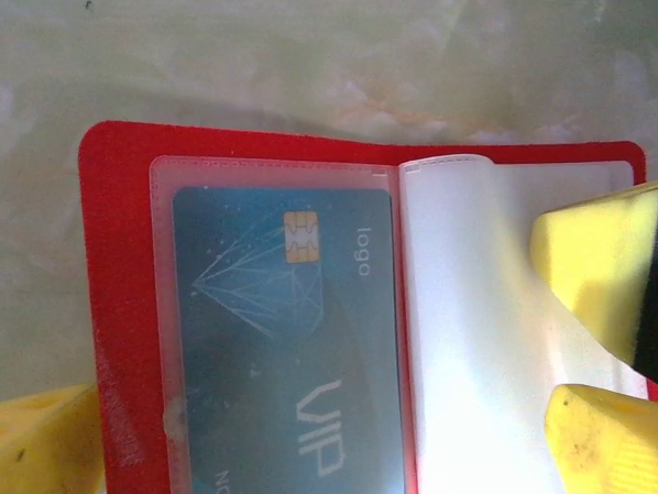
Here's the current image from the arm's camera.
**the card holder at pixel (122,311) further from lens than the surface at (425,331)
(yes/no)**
No

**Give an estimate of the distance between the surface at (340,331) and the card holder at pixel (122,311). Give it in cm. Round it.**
5 cm

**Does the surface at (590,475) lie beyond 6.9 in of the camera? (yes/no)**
No

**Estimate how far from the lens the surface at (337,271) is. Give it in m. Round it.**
0.10 m

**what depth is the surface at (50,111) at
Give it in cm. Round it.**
10 cm

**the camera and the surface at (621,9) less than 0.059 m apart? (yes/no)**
No

